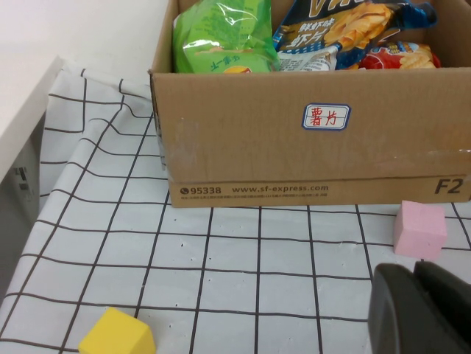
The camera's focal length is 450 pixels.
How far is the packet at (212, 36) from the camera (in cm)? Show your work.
Actual size ≈ 10.7 cm
Edge pixels: (173, 36), (271, 36)
Size in pixels = 271 - 173 = 98 px
Depth = focal length · actual size / size in pixels = 450 · 10.7 / 98 = 49.1 cm
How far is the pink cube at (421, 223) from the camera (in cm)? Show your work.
Actual size ≈ 4.9 cm
Edge pixels: (416, 258), (425, 204)
Size in pixels = √((425 - 416)² + (258 - 204)²) = 55 px
Depth = focal length · actual size / size in pixels = 450 · 4.9 / 55 = 40.1 cm
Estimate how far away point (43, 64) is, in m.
0.587
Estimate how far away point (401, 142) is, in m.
0.390
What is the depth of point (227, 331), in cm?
35.1
